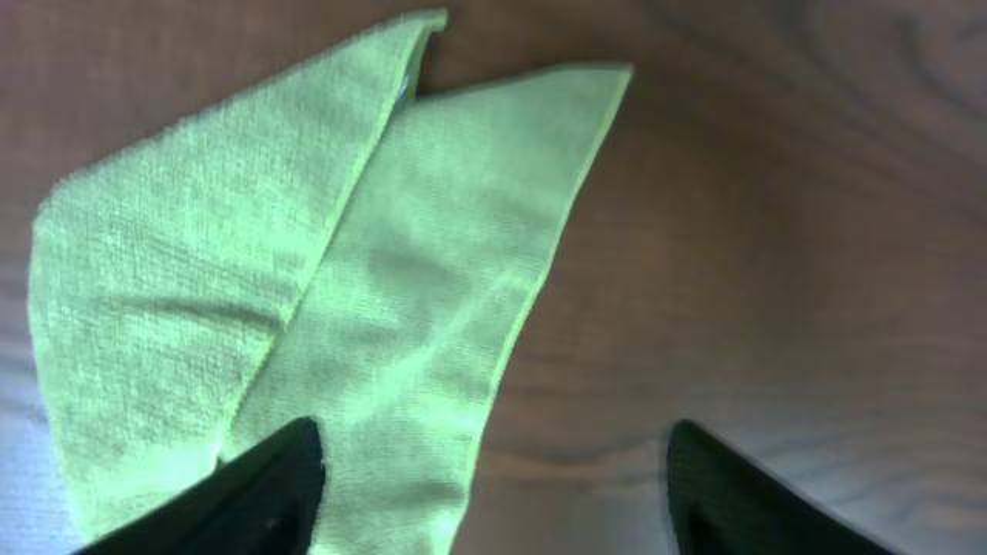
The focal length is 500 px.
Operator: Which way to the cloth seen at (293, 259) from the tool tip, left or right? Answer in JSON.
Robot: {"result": "left"}
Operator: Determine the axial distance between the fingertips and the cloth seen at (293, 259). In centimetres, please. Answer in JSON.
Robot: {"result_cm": 11.4}
